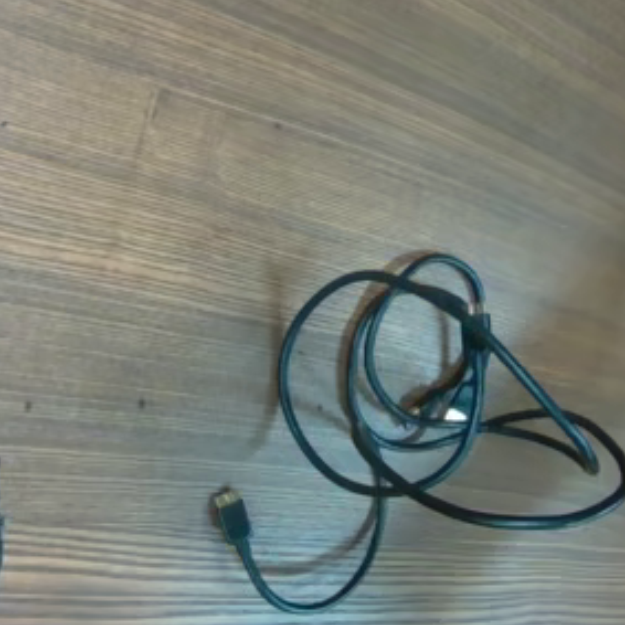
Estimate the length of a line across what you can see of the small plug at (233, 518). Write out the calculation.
Real span ≈ 3.0 cm
Edges: (221, 492), (244, 540)
Span in pixels = √((244 − 221)² + (540 − 492)²) = 53 px
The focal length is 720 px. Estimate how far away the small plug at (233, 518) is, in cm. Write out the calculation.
Depth = focal length × real span ÷ span in pixels = 720 × 3.0 ÷ 53 = 40.8 cm
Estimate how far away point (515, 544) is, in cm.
51.4
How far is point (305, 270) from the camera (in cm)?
40.5
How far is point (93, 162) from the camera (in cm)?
34.0
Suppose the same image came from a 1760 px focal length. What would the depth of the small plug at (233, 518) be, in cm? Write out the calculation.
Depth = focal length × real span ÷ span in pixels = 1760 × 3.0 ÷ 53 = 99.6 cm
